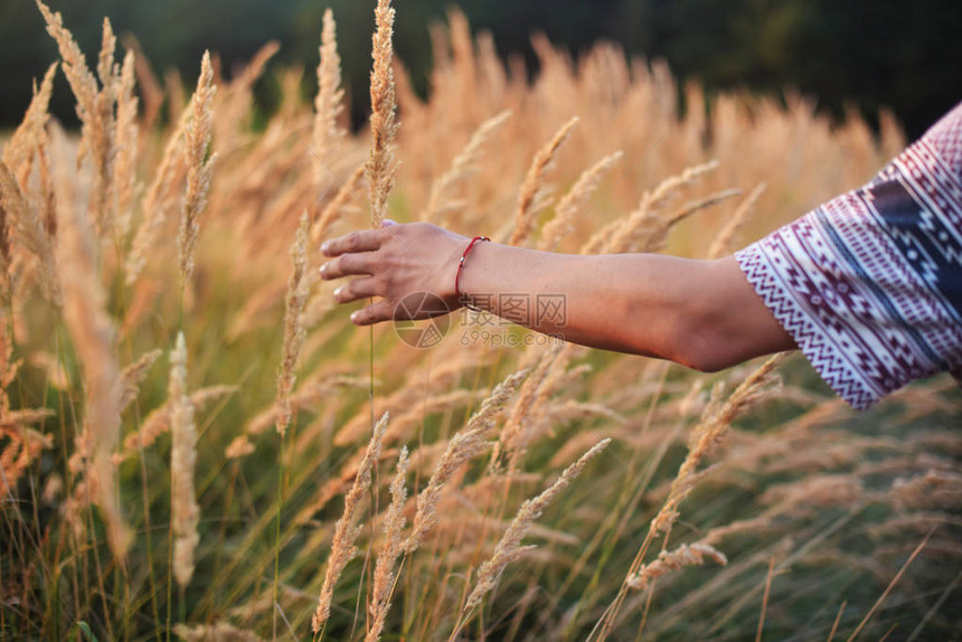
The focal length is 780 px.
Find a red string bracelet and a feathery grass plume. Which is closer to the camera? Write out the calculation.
Red string bracelet: pixel (462, 267), depth ≈ 67.7 cm
Feathery grass plume: pixel (93, 361), depth ≈ 42.4 cm
Comparison: 42.4 < 67.7
Closer to the camera: feathery grass plume
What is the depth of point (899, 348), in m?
0.560
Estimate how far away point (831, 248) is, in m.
0.566
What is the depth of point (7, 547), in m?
0.842
